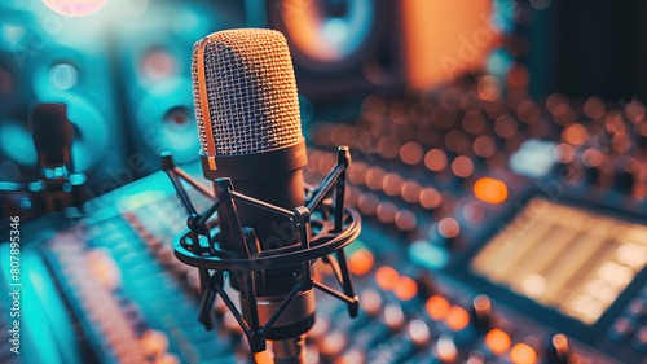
Q1. wondering how long the condenser microphone near (255, 153) is
Answer in mm.
A1. 169 mm

Q2. The black metal mount frame — how wide is it in reality in mm?
A2. 93 mm

Q3. The condenser microphone near (255, 153) less wide than 33 mm? Return a boolean.
A3. false

Q4. How wide does the microphone mesh screen measure in mm?
A4. 53 mm

